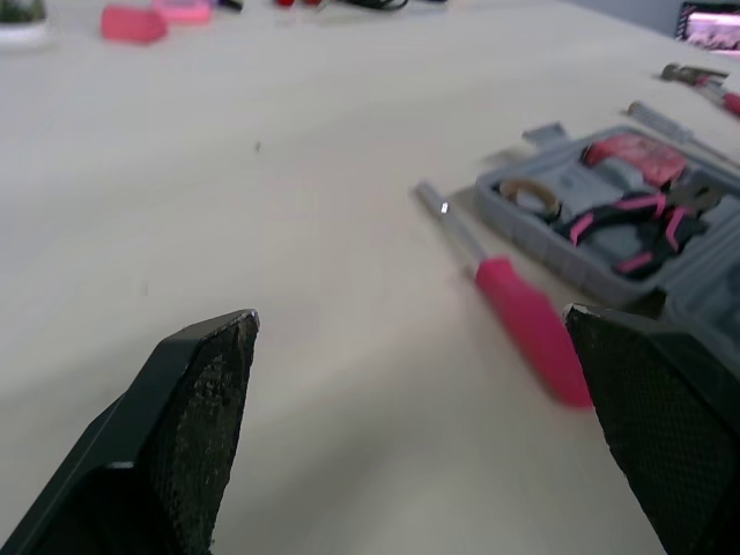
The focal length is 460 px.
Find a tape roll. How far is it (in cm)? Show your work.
Pixel: (510, 187)
Edge pixels: (505, 180), (560, 212)
Size in the image = √((560 − 505)² + (212 − 180)²) = 64 px
Physical size ≈ 4.0 cm
Depth = focal length × physical size ÷ size in the image = 460 × 4.0 ÷ 64 = 28.8 cm
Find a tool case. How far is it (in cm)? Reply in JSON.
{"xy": [700, 280], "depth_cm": 23.6}
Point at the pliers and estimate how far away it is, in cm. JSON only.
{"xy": [676, 208], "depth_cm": 28.5}
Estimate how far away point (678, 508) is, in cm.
6.7
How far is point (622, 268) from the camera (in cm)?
23.3
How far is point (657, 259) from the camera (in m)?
0.241
